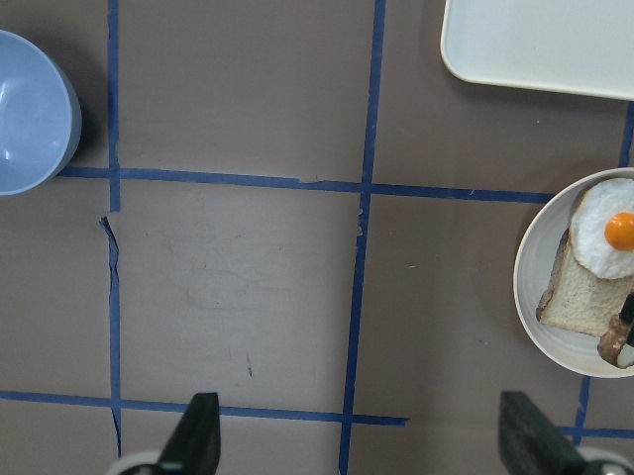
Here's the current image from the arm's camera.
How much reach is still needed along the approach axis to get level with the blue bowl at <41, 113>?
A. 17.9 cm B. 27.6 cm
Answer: B.
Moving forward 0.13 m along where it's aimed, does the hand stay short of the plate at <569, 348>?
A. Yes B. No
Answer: A.
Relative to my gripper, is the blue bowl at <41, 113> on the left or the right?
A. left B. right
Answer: A.
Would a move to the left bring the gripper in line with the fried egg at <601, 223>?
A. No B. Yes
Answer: A.
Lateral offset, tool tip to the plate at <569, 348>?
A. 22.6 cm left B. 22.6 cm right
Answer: B.
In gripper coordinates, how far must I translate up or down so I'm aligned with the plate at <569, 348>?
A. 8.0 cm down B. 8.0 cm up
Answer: A.
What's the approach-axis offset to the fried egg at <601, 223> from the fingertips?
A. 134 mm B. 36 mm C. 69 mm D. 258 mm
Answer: D.
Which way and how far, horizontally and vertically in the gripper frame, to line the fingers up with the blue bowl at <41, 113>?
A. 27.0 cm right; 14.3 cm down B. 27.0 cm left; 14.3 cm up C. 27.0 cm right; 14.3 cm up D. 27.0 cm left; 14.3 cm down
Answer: B.
